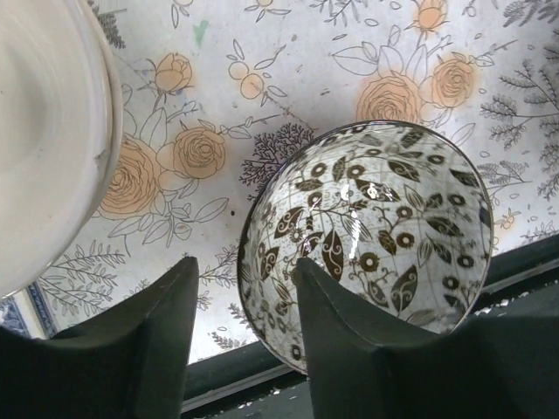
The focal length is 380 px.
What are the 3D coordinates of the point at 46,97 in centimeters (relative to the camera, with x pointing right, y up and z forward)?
(-8.7, 4.2, 13.4)

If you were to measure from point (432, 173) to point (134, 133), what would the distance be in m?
0.143

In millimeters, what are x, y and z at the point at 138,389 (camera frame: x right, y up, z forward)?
(-27, -35, 69)

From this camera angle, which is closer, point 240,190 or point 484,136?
point 240,190

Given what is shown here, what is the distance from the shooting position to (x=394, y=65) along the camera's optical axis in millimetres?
205

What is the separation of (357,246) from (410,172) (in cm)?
5.0

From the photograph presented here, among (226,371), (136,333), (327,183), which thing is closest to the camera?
(136,333)

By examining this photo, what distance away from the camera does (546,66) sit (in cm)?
23.0

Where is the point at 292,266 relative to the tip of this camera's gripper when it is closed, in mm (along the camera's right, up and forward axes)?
(19, -11, 55)

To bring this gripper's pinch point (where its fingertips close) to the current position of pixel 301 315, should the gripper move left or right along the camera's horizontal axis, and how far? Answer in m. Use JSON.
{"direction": "right", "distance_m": 0.020}

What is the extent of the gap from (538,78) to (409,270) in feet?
0.458

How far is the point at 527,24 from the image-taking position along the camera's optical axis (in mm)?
220

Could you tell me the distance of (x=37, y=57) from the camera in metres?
0.126

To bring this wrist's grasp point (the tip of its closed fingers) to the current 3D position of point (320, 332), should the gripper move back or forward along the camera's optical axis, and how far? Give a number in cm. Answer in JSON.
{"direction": "back", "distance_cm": 4.7}

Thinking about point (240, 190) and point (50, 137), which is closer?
point (50, 137)

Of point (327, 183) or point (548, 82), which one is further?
point (548, 82)

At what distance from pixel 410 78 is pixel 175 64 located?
0.412 feet

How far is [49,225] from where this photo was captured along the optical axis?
10.0 centimetres

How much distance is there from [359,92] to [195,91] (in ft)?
0.284

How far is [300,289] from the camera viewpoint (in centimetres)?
13.9

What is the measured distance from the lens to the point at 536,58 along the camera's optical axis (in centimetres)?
22.7

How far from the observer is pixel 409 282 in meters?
0.203

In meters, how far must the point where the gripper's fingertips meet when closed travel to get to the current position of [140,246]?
0.074

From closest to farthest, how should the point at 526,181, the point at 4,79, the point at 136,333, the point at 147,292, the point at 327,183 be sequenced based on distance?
the point at 136,333, the point at 147,292, the point at 4,79, the point at 327,183, the point at 526,181

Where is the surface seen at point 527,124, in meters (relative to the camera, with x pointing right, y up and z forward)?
(0.148, 0.051, 0.235)

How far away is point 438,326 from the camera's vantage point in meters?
0.188
